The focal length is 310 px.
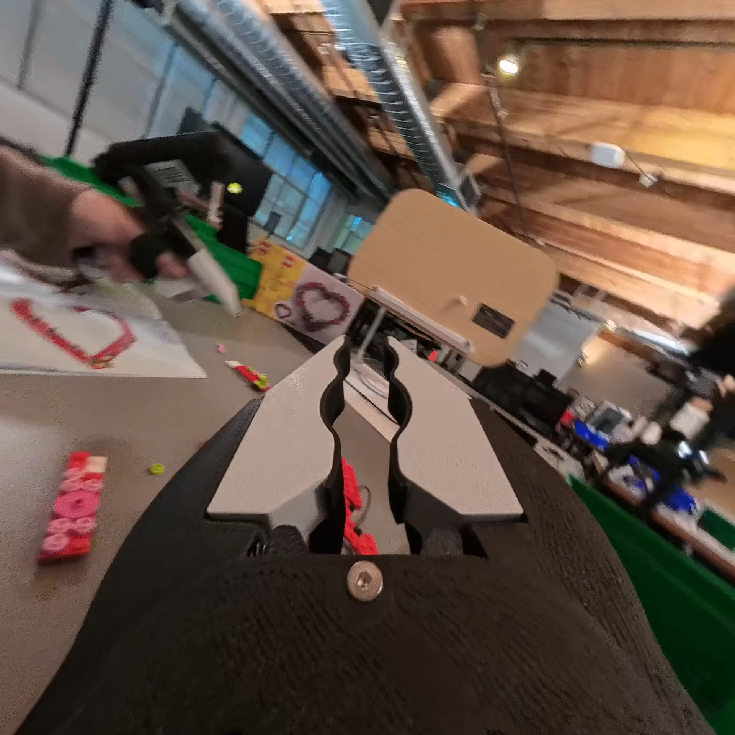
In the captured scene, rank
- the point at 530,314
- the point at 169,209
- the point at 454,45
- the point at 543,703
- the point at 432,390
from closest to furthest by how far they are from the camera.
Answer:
the point at 543,703 < the point at 432,390 < the point at 169,209 < the point at 530,314 < the point at 454,45

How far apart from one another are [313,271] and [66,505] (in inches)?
22.35

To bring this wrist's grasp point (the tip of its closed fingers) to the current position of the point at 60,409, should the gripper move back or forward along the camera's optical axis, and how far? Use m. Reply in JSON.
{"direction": "forward", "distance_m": 0.050}

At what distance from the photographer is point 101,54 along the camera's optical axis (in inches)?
173.85

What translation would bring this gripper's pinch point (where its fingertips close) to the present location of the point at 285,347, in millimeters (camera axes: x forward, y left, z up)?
(399, 146, 22)

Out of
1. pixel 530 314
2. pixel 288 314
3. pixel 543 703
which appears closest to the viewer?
pixel 543 703

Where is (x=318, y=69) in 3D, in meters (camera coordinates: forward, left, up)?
(4.792, 0.759, 4.625)

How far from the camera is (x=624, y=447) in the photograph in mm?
1327

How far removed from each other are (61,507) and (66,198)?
26.9 centimetres

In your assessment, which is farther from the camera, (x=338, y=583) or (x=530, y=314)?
(x=530, y=314)

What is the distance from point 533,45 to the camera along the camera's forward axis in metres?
2.716

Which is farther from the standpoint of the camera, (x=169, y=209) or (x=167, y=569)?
(x=169, y=209)

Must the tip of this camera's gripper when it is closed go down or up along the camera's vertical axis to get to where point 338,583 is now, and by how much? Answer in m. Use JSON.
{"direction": "down", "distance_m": 0.049}

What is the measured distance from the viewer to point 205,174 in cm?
32.8

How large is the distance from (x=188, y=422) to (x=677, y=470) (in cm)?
64.5

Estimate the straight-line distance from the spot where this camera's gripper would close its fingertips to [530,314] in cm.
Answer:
49.4

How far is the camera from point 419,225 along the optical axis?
590 millimetres

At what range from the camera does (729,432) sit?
0.442 meters

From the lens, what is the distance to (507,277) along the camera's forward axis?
0.559m

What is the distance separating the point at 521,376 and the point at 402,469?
9.667ft

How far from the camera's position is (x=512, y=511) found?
0.211 feet

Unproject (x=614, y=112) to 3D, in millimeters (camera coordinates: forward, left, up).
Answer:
(2774, -2226, 2291)

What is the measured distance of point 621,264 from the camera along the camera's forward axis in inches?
182.26

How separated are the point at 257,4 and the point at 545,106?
357.8 centimetres

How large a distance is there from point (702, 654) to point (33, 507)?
0.538m

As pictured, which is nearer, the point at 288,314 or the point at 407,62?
the point at 288,314

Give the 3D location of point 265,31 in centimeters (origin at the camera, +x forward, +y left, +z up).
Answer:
(377.8, 125.5, 411.6)
